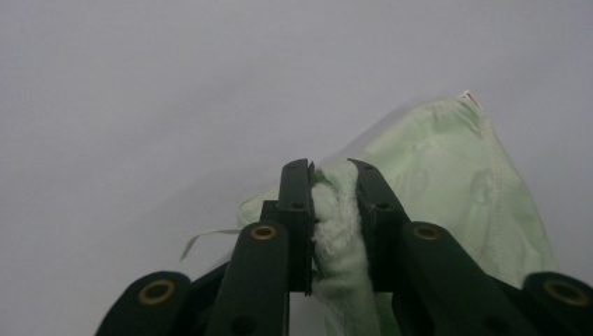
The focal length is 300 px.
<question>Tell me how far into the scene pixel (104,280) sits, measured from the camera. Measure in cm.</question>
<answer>About 14.2 cm</answer>
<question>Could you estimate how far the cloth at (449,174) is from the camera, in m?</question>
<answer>About 0.157 m</answer>
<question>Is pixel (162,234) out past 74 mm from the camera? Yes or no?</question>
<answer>Yes</answer>
